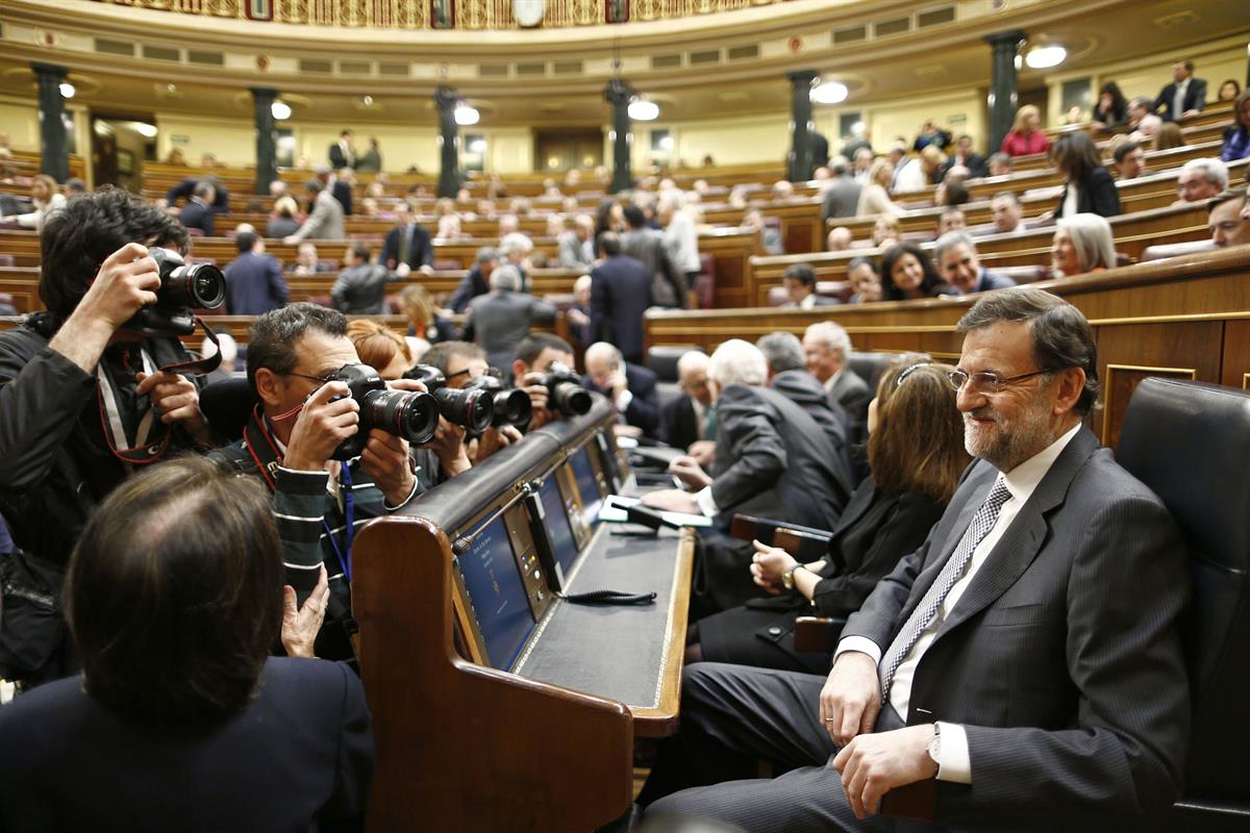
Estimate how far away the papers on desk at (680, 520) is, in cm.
249.2
